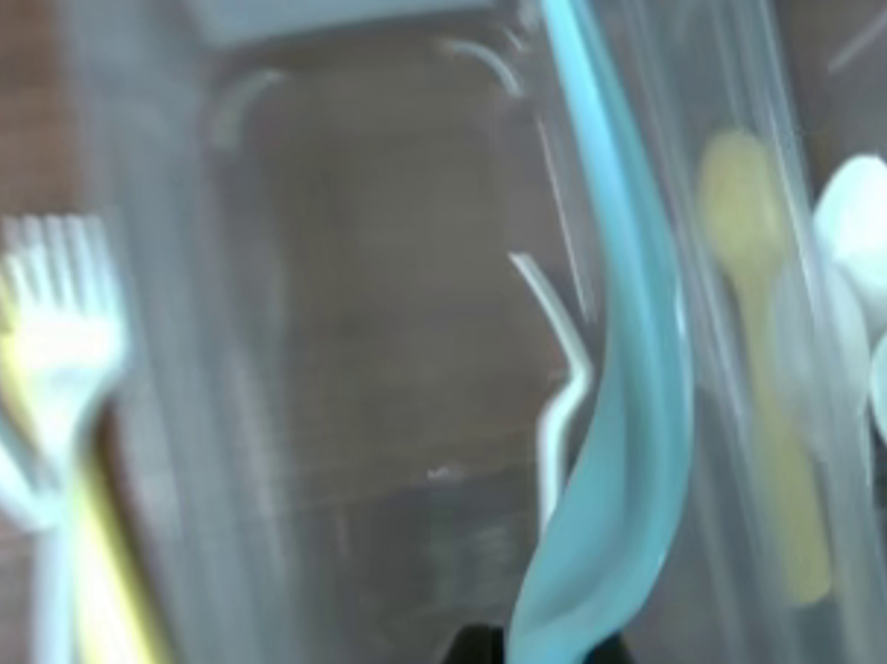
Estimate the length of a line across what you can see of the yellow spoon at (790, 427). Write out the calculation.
True span ≈ 16.2 cm
Edge pixels: (726, 134), (828, 594)
Apparent span = sqrt((828 - 726)^2 + (594 - 134)^2) = 471 px
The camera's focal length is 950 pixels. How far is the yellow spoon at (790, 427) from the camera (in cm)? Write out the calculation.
Depth = focal length * true span / apparent span = 950 * 16.2 / 471 = 32.7 cm
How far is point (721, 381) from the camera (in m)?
0.324
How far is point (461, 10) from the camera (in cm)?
31.9
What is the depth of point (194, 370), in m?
0.302
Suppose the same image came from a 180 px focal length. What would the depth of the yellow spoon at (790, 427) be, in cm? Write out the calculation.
Depth = focal length * true span / apparent span = 180 * 16.2 / 471 = 6.2 cm
